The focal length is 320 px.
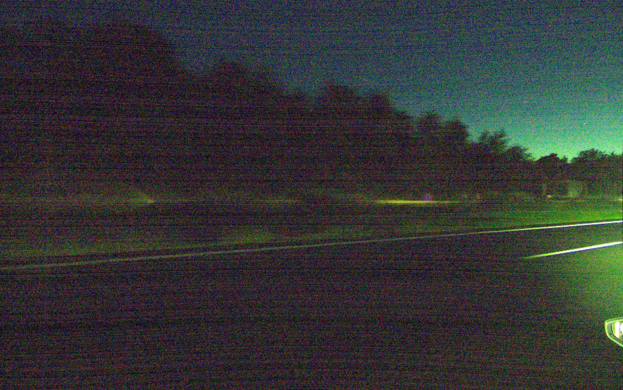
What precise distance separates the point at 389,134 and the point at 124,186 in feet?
113

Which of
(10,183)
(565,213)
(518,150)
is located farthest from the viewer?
(518,150)

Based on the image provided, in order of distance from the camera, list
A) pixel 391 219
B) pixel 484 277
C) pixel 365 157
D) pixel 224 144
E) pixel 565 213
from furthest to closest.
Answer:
1. pixel 365 157
2. pixel 224 144
3. pixel 565 213
4. pixel 391 219
5. pixel 484 277

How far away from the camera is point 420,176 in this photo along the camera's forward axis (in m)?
49.3

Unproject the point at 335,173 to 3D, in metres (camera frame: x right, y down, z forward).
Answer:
(2.77, -2.95, 40.87)

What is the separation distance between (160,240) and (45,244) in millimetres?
2394

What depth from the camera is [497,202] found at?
20661mm

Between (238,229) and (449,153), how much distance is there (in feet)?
172

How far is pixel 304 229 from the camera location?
11.2 m

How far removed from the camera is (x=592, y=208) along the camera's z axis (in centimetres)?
2579

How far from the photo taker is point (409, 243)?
32.8 ft

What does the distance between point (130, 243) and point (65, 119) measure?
2963 cm

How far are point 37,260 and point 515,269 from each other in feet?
33.0

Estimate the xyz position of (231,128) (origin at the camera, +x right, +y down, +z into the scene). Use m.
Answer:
(-9.26, -7.40, 35.78)

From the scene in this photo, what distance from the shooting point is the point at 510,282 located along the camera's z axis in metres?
5.67

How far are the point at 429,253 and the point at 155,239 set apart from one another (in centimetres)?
723

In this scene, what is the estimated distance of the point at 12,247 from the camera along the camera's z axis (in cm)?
715

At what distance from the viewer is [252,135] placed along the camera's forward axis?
37376 millimetres

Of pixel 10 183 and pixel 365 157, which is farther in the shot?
pixel 365 157

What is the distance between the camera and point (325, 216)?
12262mm

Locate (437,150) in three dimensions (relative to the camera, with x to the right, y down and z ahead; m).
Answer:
(21.23, -7.72, 54.63)

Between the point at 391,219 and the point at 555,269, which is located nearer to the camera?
the point at 555,269
